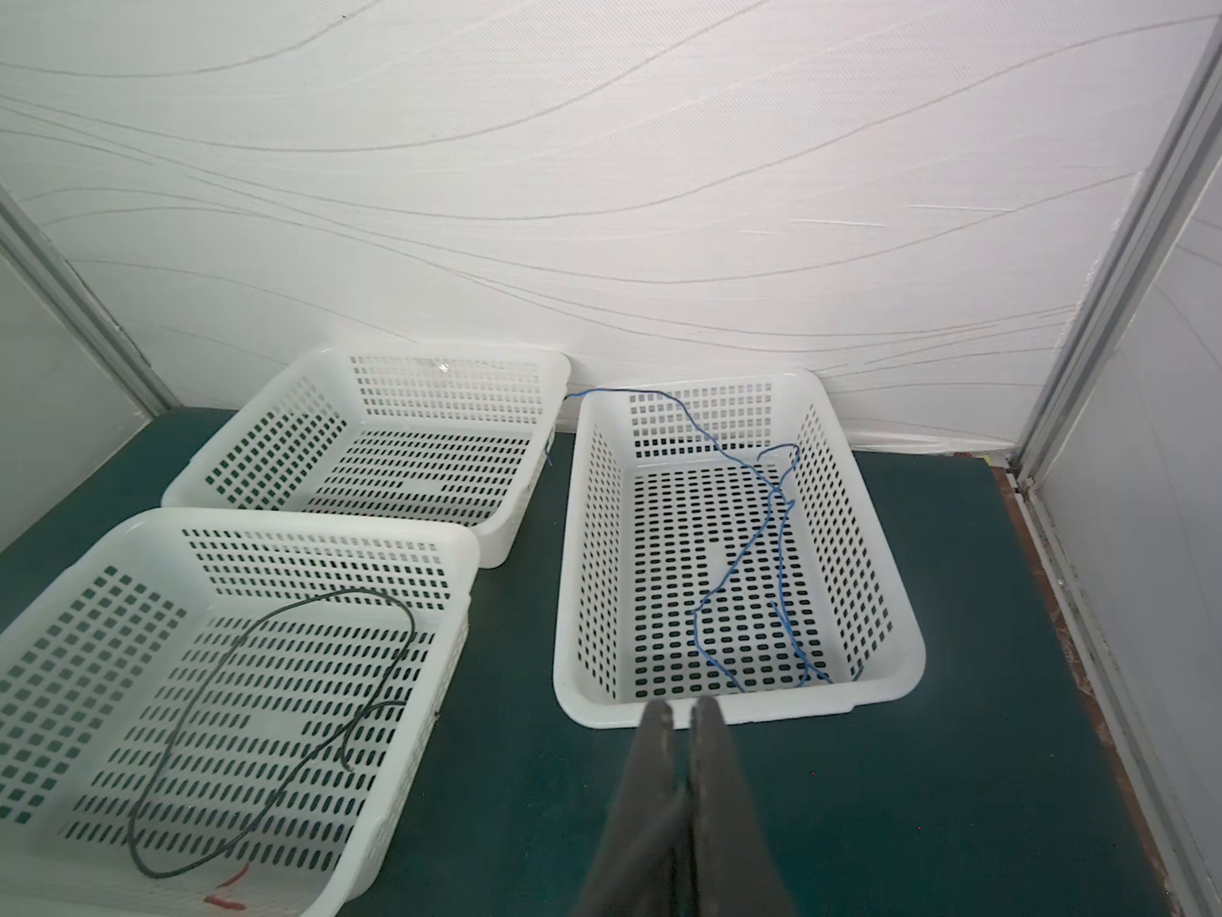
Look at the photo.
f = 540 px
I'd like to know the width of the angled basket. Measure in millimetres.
~266mm.
